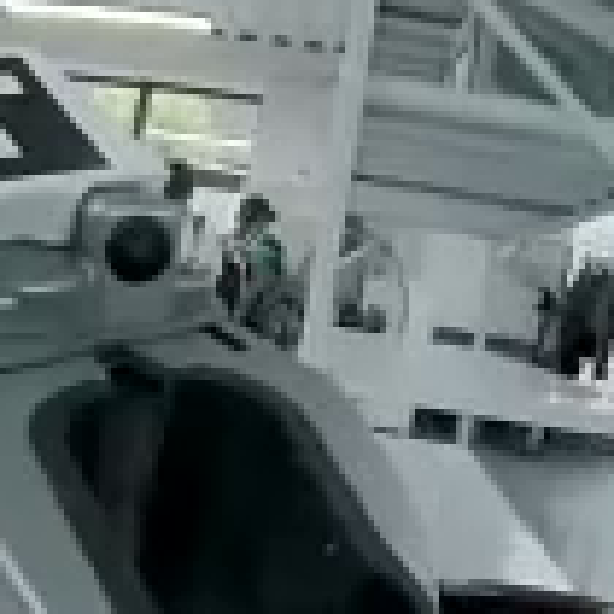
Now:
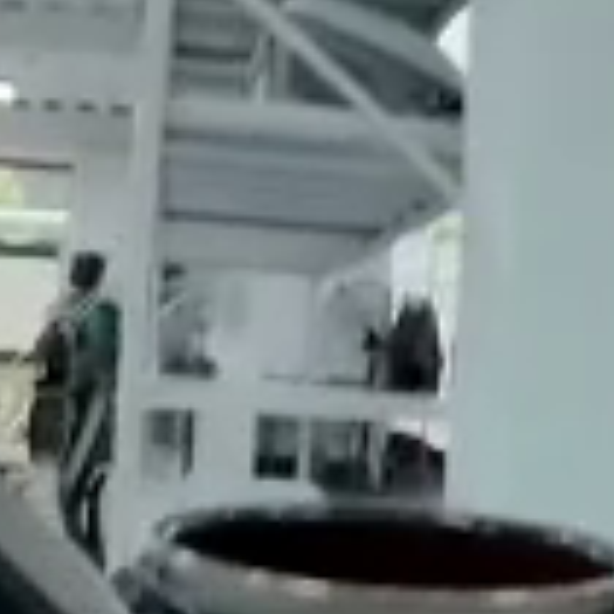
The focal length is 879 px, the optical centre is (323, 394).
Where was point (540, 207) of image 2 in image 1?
out of view
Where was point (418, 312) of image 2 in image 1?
[596, 277]
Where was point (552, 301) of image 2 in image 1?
out of view
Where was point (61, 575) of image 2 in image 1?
moved
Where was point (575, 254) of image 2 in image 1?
out of view
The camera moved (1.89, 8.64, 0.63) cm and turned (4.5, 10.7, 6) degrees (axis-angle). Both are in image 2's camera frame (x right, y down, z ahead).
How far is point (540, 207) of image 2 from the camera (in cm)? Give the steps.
In image 1: out of view, so can't triangulate
Depth by eye ≈ 100.4 cm
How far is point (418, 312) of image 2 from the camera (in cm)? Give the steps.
In image 1: (596, 277)
Lens distortion: too large to triangulate
Depth by eye ≈ 620.4 cm
